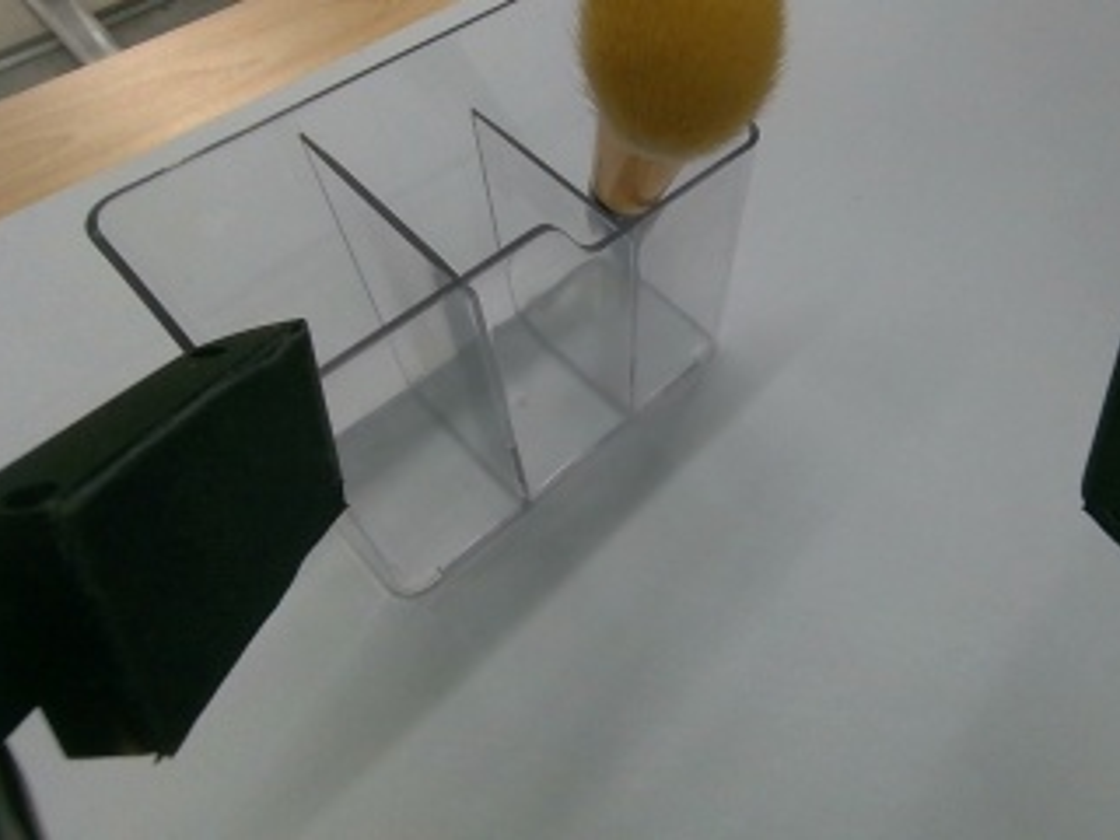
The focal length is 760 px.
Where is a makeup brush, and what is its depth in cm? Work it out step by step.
Pixel: (680, 57)
Edges: (596, 108), (761, 108)
Size in pixels = 761 − 596 = 165 px
True size ≈ 2.2 cm
Distance from the camera = focal length × true size / size in pixels = 760 × 2.2 / 165 = 10.1 cm
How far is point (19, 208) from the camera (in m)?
0.295
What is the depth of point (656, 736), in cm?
19.1
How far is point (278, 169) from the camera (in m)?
0.158
